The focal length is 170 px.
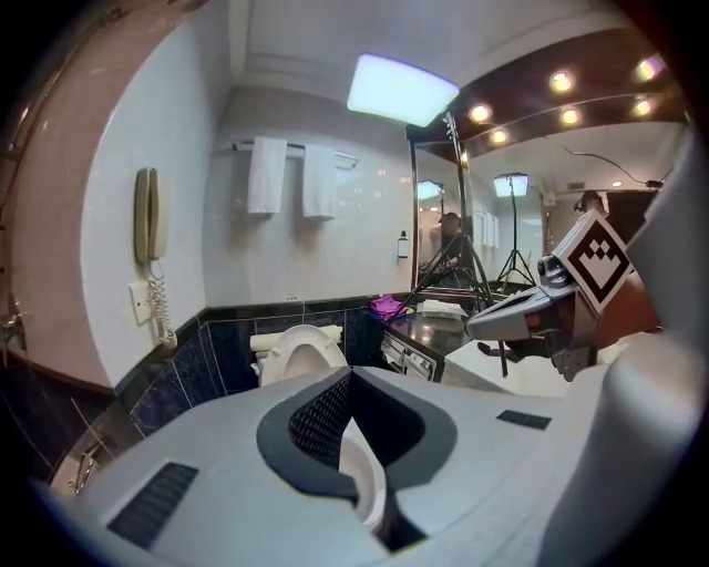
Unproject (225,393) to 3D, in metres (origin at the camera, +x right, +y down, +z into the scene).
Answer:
(-0.667, 0.593, 0.665)

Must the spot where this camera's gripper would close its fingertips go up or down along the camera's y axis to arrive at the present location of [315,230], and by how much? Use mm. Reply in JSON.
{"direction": "up", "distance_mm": 304}

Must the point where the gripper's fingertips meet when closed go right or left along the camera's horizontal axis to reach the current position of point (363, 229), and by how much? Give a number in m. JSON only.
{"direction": "right", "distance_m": 0.060}

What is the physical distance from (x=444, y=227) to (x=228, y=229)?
137.7 centimetres

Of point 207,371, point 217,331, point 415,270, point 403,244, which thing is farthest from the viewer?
point 415,270

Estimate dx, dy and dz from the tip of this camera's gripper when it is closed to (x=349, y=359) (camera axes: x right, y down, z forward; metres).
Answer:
(-0.020, 0.417, 0.855)

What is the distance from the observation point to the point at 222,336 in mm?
659

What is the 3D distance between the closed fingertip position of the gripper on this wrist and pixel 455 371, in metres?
0.526

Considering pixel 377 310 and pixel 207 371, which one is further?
pixel 377 310

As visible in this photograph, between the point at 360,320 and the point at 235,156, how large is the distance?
1.071 m

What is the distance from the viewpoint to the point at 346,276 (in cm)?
88.5

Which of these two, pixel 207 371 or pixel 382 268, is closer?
pixel 207 371

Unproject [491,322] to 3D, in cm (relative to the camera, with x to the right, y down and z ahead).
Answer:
(15.0, 4.4, 14.6)

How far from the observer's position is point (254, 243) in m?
0.678

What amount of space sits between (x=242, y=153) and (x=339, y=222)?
589 millimetres

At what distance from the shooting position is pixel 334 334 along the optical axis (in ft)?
2.631

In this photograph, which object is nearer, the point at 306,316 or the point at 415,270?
the point at 306,316

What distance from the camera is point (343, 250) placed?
33.93 inches

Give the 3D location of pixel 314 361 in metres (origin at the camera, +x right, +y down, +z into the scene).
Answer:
(-0.154, 0.329, 0.646)

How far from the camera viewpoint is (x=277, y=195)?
24.35 inches

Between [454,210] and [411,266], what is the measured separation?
0.681m

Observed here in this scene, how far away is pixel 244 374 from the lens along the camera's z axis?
718mm

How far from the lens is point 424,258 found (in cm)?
110.2

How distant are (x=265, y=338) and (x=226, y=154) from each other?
0.881 meters

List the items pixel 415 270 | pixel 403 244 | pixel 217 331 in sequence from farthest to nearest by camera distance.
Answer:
pixel 415 270 > pixel 403 244 > pixel 217 331

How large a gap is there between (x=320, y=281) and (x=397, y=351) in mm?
496

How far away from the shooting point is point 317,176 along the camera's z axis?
67.1cm
